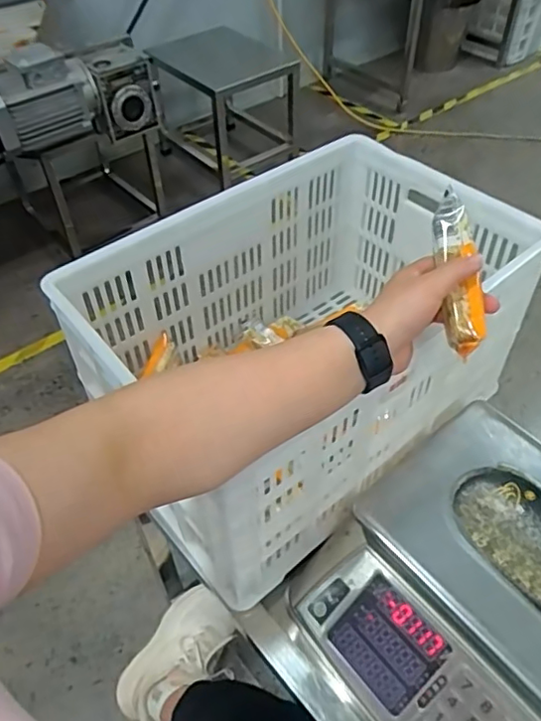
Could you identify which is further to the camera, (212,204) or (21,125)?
(21,125)

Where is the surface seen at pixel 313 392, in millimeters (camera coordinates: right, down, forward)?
(30, 23, 409)

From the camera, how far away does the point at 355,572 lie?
0.603m

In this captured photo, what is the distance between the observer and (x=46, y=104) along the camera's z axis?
48.56 inches

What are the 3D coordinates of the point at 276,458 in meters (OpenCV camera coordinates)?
(0.004, 0.073, 0.435)

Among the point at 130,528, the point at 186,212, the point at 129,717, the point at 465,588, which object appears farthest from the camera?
the point at 130,528

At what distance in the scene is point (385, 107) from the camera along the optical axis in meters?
2.358

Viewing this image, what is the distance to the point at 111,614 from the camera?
3.706ft

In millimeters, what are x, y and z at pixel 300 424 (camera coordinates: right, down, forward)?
(22, 46, 421)

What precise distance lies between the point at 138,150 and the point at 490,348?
1873 mm

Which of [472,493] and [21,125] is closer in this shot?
[472,493]

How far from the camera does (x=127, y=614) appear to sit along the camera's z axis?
44.41 inches

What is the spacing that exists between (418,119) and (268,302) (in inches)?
75.04

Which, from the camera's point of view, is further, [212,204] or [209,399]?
[212,204]

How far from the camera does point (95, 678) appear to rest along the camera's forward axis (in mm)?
1063

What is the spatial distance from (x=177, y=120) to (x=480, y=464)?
2.029m

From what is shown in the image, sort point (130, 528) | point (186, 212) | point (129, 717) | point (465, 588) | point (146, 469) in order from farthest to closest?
point (130, 528) → point (129, 717) → point (186, 212) → point (465, 588) → point (146, 469)

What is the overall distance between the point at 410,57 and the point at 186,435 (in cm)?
239.4

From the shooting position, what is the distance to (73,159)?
2.039 metres

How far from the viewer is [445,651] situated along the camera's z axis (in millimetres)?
551

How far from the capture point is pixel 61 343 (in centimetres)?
156.0

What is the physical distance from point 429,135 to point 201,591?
6.611 ft

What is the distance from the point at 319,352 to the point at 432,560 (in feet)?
0.979
